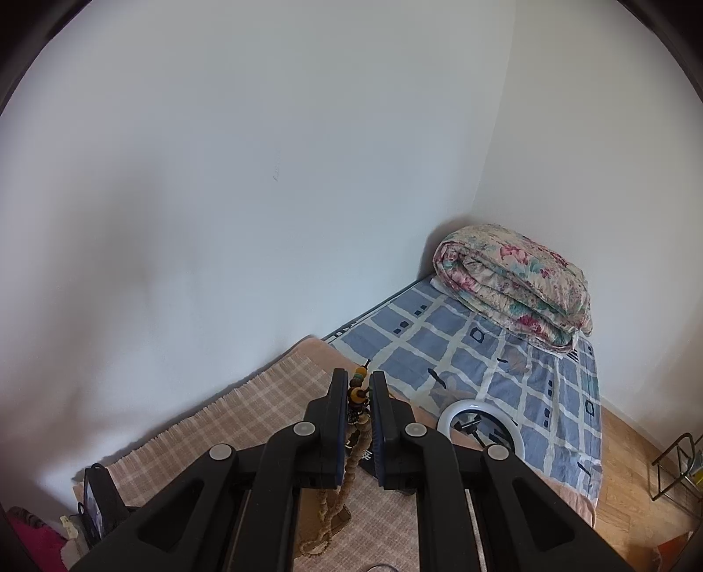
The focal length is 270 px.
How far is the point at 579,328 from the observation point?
75.9cm

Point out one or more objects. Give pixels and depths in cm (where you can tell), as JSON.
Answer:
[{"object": "long brown bead necklace", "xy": [354, 458]}, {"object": "folded quilt", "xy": [514, 282], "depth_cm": 91.0}]

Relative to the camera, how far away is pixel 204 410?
465 millimetres

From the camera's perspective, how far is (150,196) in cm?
24.3

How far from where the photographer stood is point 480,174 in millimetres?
1203

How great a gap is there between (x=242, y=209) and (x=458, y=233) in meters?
0.868

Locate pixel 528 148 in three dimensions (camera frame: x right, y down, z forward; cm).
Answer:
(90.0, -81.0, 100.0)

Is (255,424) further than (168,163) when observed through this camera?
Yes

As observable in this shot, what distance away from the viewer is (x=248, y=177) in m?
0.347

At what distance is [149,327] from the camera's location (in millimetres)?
326

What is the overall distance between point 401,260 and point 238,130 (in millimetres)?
727

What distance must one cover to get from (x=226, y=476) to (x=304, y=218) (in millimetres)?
480

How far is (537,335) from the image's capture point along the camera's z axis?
912mm

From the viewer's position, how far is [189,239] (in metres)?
0.322

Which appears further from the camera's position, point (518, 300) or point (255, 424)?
point (518, 300)

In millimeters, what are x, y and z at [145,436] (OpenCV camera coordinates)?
(-420, 263, 378)

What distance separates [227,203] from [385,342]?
0.591 meters
